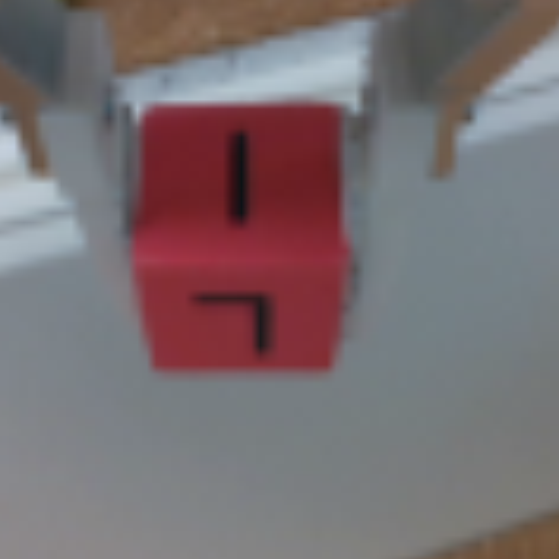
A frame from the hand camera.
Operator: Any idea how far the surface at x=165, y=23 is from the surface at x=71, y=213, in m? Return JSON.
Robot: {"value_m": 0.063}
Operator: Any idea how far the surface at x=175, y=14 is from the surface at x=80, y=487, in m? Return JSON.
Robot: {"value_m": 0.147}
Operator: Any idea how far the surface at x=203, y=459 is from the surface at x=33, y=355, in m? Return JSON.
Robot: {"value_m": 0.088}
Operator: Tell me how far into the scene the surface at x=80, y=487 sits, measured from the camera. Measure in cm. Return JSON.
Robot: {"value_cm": 31.1}
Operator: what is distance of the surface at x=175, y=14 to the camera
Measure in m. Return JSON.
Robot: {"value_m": 0.271}
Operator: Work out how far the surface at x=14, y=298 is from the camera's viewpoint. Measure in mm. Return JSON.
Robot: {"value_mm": 238}
